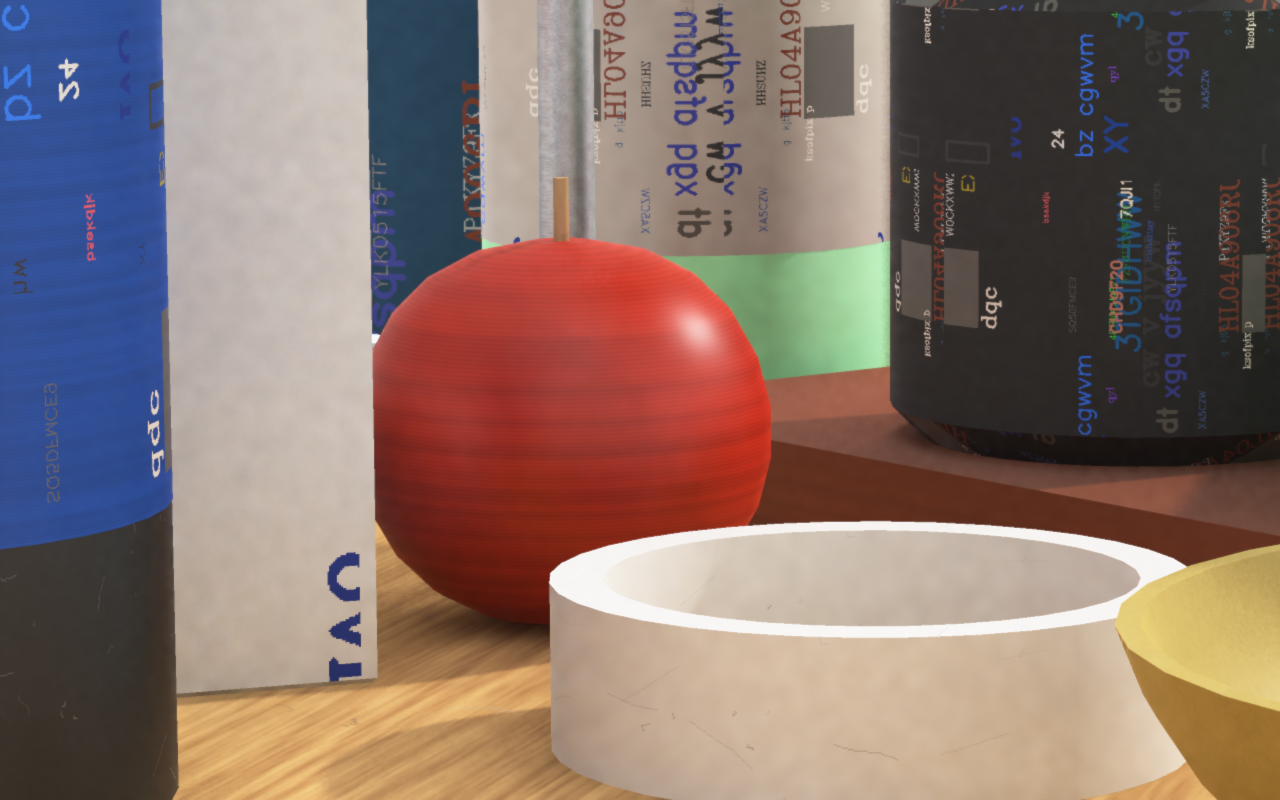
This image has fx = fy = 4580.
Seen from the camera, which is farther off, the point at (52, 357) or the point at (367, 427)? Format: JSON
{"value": "point at (367, 427)"}

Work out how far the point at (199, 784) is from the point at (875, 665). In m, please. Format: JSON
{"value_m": 0.096}

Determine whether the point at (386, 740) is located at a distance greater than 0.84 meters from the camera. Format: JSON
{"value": false}

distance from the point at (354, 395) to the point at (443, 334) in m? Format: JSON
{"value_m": 0.033}

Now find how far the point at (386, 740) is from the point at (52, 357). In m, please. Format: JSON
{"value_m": 0.097}

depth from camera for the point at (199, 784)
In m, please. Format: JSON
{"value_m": 0.629}

